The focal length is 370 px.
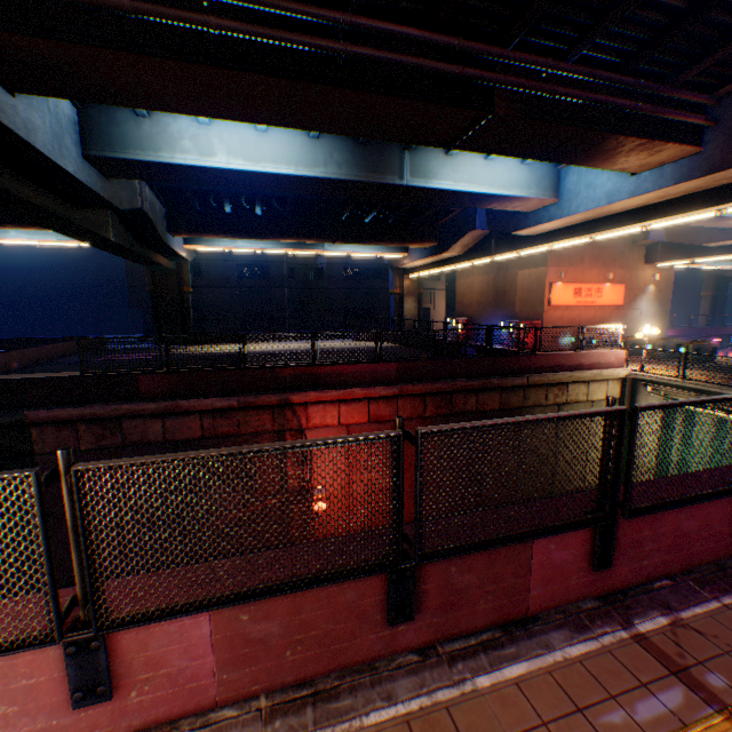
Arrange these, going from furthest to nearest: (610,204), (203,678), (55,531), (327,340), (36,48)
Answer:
(327,340) → (610,204) → (55,531) → (36,48) → (203,678)

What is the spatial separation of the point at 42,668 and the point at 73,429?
37.4 ft

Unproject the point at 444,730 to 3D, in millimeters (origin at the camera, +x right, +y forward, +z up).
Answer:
(605, 2824, -2811)

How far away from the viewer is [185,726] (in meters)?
2.81

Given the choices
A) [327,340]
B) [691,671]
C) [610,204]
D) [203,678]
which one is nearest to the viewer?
[203,678]

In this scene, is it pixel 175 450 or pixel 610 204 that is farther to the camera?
pixel 610 204

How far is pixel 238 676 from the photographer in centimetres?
298

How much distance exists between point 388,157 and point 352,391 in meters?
8.85

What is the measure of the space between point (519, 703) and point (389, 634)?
1.15 m

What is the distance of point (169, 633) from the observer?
9.09ft

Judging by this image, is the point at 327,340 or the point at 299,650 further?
the point at 327,340

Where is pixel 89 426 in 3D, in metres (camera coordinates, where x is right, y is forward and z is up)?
(-8.81, 11.67, -1.91)

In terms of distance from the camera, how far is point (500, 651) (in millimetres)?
3439

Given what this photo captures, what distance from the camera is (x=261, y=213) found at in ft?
74.5

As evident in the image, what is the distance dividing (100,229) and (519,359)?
19035mm

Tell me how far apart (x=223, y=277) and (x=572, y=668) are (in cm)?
4481

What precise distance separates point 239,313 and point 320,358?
2458 cm

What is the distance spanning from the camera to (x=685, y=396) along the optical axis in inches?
625

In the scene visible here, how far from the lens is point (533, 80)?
29.6 ft

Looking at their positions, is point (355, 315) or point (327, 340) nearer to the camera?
point (327, 340)

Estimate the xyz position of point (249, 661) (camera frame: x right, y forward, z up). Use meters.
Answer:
(-0.95, 2.99, -2.42)

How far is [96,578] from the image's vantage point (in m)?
2.41

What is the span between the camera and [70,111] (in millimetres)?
10375
